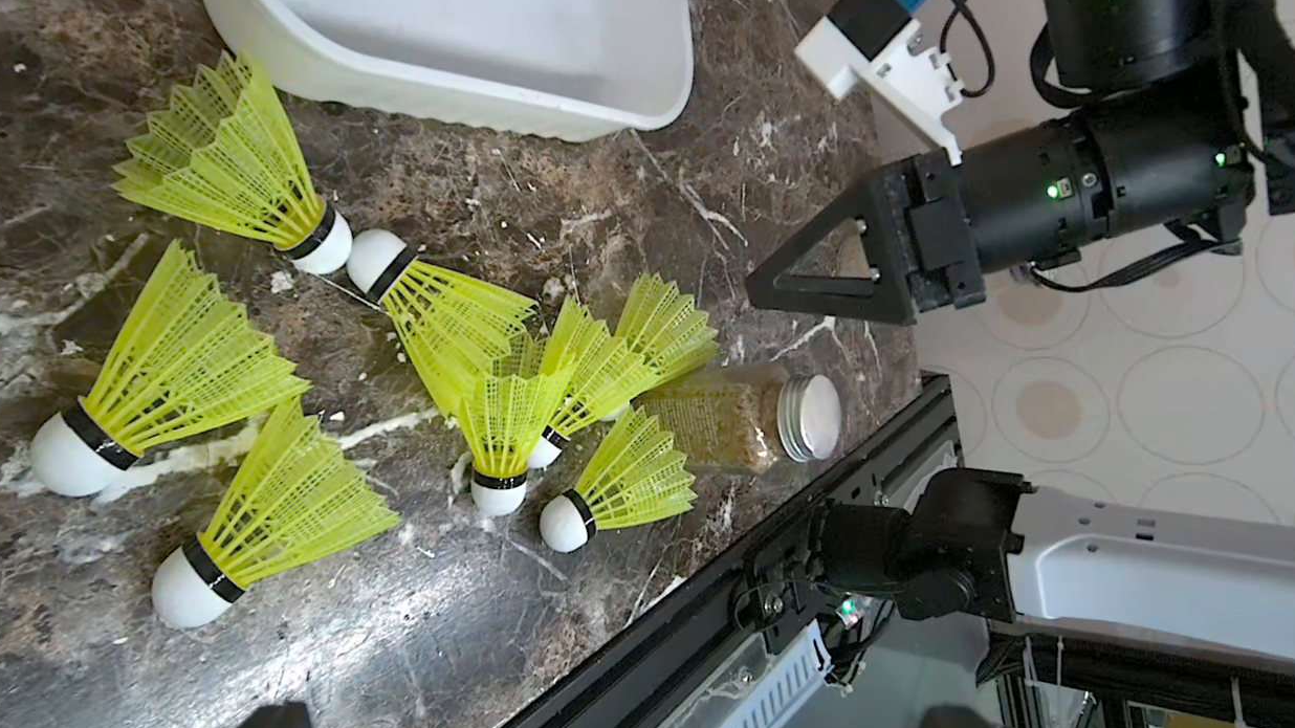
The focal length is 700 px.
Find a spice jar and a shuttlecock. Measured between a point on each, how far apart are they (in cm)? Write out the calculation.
Spice jar: pixel (744, 420), depth ~ 36.9 cm
Shuttlecock: pixel (193, 372), depth ~ 22.6 cm
Gap across the image ~ 20.6 cm
Depth gap = 36.9 - 22.6 = 14.3 cm
Straight-line distance = sqrt(gap across the image**2 + depth gap**2) = sqrt(20.6**2 + 14.3**2) = 25.1 cm
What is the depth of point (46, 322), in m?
0.24
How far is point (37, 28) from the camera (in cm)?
24.2
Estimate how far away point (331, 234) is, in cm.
28.1
